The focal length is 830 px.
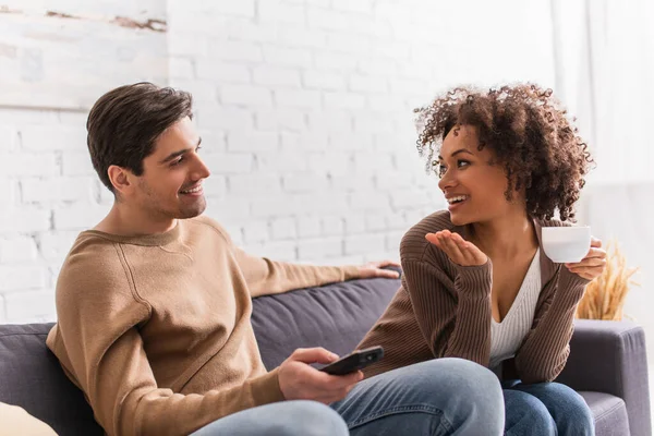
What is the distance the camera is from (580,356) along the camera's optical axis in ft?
7.59

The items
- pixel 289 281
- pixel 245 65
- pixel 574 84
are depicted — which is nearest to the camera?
pixel 289 281

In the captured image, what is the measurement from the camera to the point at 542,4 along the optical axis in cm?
410

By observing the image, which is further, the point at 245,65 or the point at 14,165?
the point at 245,65

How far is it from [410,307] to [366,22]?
1798 millimetres

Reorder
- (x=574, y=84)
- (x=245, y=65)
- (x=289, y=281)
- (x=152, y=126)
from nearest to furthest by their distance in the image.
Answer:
1. (x=152, y=126)
2. (x=289, y=281)
3. (x=245, y=65)
4. (x=574, y=84)

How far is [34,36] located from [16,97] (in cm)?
19

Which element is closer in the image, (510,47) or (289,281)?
(289,281)

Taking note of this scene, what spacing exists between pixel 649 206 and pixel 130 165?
2.70m

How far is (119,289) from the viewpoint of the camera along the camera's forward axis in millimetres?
1627

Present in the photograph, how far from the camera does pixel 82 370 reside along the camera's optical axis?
1590mm

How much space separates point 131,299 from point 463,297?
2.26 feet

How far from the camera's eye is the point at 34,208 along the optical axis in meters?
2.47

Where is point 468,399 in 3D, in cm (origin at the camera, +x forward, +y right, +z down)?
(143, 24, 31)

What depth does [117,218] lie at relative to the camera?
1761mm

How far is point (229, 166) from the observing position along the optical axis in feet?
9.70

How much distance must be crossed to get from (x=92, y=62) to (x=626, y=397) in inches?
72.6

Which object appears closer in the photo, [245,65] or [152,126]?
[152,126]

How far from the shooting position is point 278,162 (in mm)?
3113

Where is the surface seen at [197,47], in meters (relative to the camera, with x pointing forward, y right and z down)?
(2.86, -0.45, -0.59)

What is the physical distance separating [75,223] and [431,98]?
1758 millimetres

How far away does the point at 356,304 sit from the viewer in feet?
7.81

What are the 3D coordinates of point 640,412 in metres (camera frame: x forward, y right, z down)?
(2.33, 0.88, 0.55)
